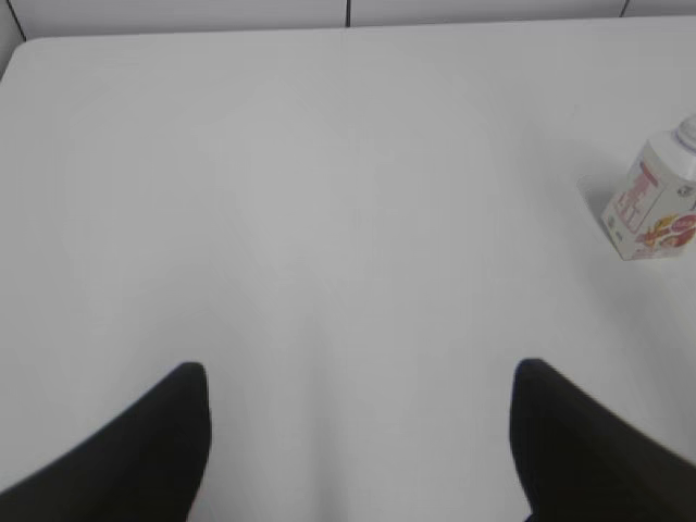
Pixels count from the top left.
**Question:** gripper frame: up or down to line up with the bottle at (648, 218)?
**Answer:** Shift down.

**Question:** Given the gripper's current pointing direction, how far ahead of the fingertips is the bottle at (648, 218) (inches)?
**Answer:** About 12.2 in.

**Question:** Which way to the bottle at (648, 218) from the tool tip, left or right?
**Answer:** From what I can see, right.

